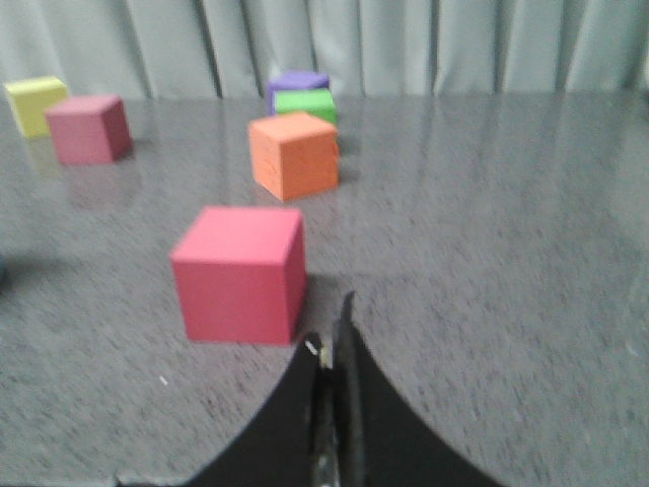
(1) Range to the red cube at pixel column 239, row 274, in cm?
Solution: 26.5
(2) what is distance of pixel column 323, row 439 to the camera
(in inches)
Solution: 3.5
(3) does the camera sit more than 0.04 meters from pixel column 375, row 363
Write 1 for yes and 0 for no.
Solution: 1
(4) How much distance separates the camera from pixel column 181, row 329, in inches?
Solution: 12.1
